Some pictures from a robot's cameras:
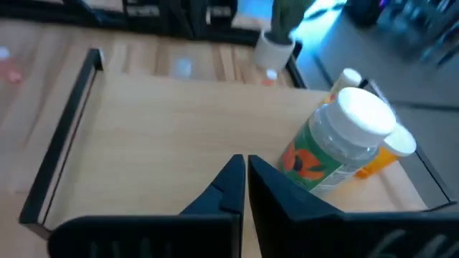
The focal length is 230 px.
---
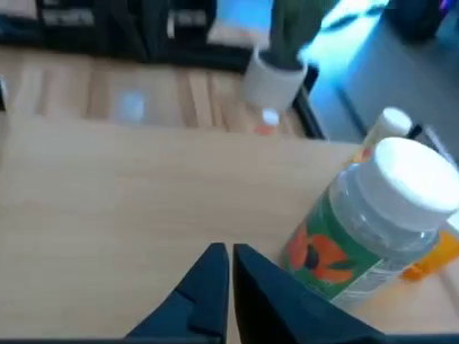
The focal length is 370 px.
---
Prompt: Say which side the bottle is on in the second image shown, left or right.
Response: right

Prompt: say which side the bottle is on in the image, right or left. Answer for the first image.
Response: right

